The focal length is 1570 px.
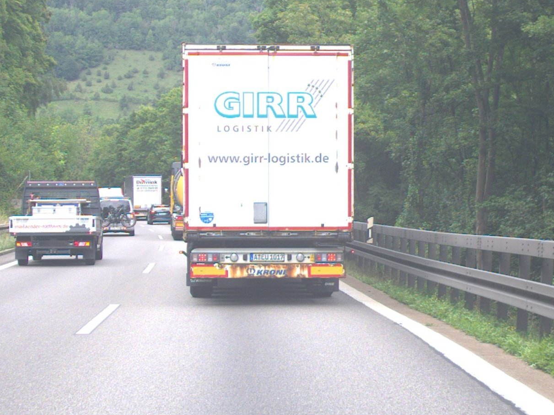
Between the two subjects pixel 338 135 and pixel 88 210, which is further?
pixel 88 210

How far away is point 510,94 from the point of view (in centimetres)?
4635

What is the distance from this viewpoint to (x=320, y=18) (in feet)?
244

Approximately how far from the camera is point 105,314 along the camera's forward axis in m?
21.5

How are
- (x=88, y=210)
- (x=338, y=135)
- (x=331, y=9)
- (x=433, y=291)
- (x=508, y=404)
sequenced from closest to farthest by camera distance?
(x=508, y=404)
(x=338, y=135)
(x=433, y=291)
(x=88, y=210)
(x=331, y=9)

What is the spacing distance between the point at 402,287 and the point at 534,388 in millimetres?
15011

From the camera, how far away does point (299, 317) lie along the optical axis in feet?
67.6

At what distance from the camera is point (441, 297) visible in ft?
76.8

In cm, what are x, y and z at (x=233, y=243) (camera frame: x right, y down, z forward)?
(-66, 55, 2392)

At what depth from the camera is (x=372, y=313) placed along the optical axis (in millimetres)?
21705

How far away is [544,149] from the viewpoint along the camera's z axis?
145 feet

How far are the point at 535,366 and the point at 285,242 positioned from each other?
12.3 m

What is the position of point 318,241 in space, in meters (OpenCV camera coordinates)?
(0.63, 0.51, 23.89)

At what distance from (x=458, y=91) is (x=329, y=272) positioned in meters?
30.7

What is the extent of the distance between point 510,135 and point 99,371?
34.0 meters

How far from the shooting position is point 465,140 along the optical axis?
51.6 meters

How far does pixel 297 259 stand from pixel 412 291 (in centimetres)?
334

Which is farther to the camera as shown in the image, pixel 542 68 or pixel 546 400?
pixel 542 68

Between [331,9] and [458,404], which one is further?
[331,9]

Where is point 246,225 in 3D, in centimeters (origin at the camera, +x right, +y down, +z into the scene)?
(-43, 26, 2262)

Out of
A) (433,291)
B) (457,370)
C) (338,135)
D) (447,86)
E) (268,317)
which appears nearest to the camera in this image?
(457,370)

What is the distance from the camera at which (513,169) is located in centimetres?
4725

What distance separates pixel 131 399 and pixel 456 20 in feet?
144
